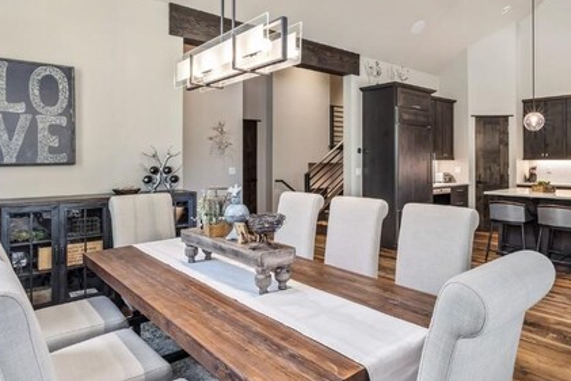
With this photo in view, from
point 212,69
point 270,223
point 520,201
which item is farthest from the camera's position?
point 520,201

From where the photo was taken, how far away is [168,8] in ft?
14.3

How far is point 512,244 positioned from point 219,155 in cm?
431

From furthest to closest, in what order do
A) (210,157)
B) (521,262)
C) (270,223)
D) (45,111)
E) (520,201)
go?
(210,157), (520,201), (45,111), (270,223), (521,262)

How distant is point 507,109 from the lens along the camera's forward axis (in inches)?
287

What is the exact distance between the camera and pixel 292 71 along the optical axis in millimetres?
8391

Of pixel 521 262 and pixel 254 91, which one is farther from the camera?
pixel 254 91

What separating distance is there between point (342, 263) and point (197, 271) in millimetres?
922

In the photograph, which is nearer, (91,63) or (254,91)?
(91,63)

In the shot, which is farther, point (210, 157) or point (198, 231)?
point (210, 157)

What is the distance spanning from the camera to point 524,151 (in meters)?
7.33

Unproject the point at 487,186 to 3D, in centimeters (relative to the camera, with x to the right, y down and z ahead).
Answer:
(373, -8, 729)

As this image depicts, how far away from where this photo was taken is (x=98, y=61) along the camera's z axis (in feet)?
13.3

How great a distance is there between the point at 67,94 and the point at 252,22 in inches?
96.8

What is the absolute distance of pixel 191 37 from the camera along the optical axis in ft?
14.9

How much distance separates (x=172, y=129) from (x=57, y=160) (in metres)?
1.09

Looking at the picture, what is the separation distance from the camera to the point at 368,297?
1837mm

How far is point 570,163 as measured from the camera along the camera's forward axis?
692 centimetres

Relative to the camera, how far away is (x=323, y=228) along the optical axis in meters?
7.85

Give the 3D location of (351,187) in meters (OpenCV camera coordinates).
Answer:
(1.06, -0.05, 6.44)

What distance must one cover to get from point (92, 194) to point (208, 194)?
6.39 ft

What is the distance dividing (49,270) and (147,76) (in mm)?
1988

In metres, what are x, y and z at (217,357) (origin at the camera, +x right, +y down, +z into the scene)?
(-0.21, 0.52, 1.36)
